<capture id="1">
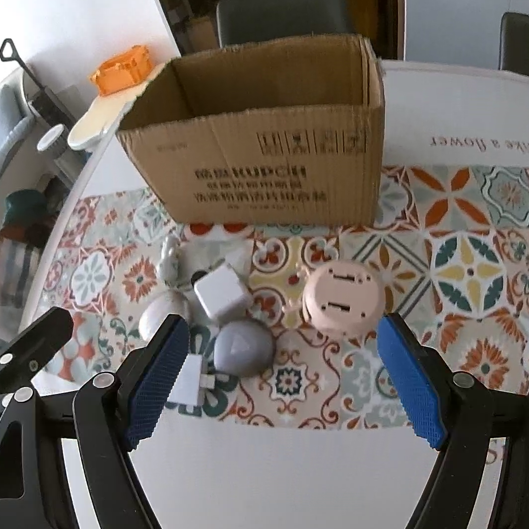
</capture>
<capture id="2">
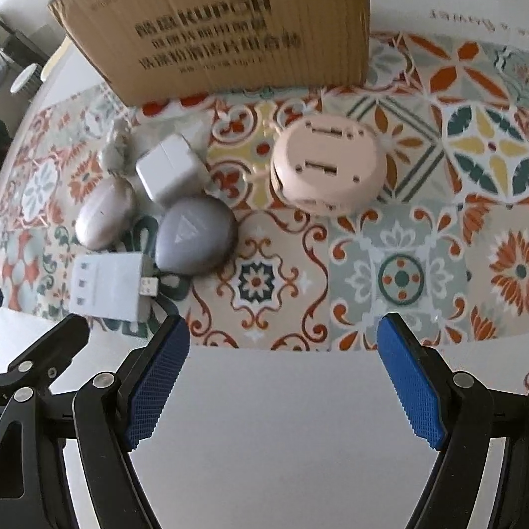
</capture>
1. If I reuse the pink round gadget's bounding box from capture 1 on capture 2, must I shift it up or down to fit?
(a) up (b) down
a
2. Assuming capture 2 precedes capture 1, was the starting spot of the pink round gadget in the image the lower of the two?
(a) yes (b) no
b
